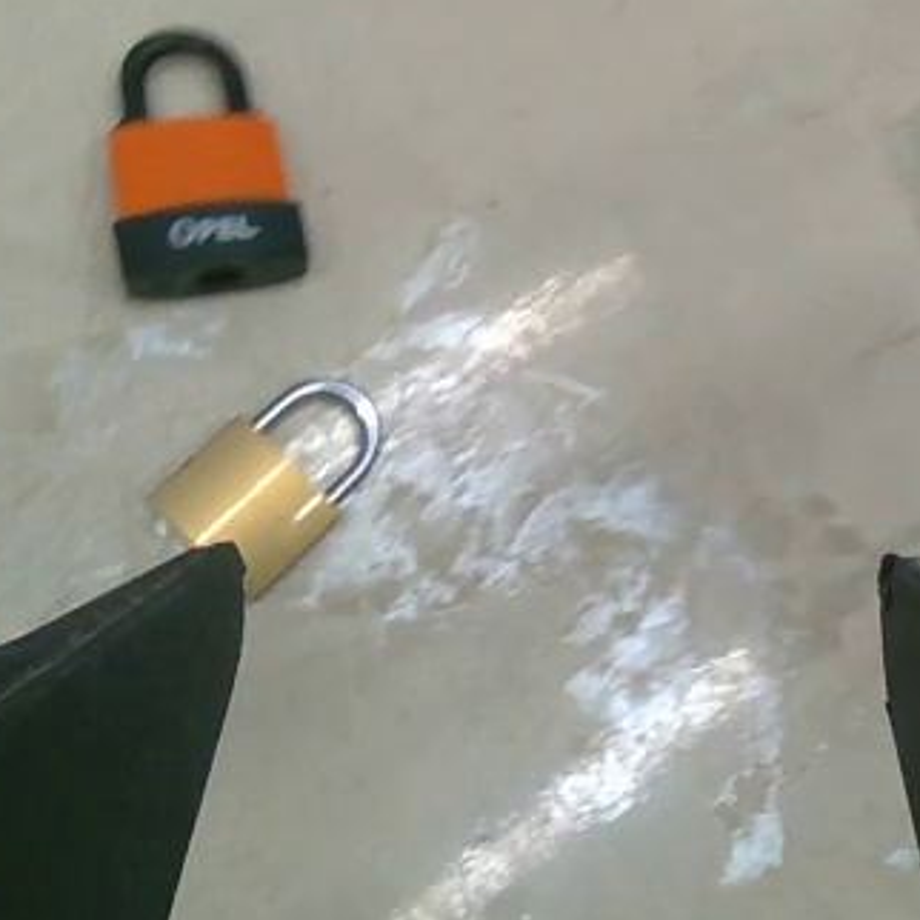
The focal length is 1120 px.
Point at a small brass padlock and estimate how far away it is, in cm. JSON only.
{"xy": [241, 490], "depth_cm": 27.4}
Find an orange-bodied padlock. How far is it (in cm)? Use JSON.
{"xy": [210, 212], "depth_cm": 27.4}
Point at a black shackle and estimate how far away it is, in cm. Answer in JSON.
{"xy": [158, 47], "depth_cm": 29.4}
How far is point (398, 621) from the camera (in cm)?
29.3
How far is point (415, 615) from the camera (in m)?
0.295
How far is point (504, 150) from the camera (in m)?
0.330
